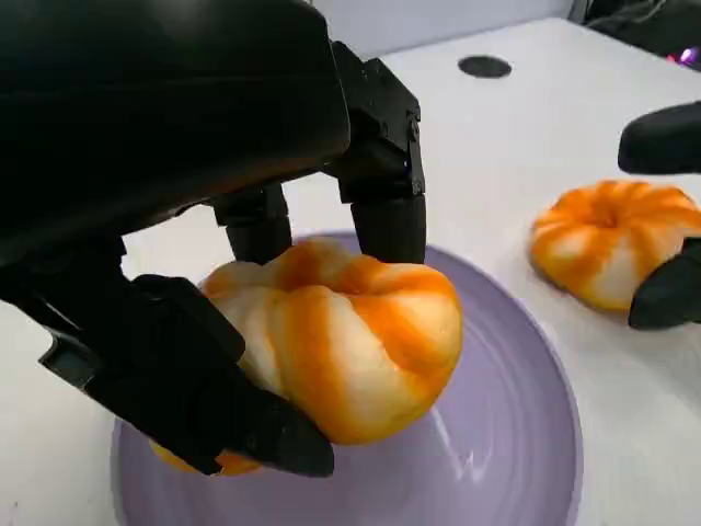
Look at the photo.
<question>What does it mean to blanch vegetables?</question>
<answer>Boil briefly, then cool quickly</answer>
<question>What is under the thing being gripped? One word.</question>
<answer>Plate</answer>
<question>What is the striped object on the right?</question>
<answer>An orange and white bread bun</answer>
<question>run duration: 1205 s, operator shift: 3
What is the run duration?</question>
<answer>1205 s</answer>
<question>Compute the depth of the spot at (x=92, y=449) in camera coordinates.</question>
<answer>Roughly 201 millimeters</answer>
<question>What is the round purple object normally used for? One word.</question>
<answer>Serving</answer>
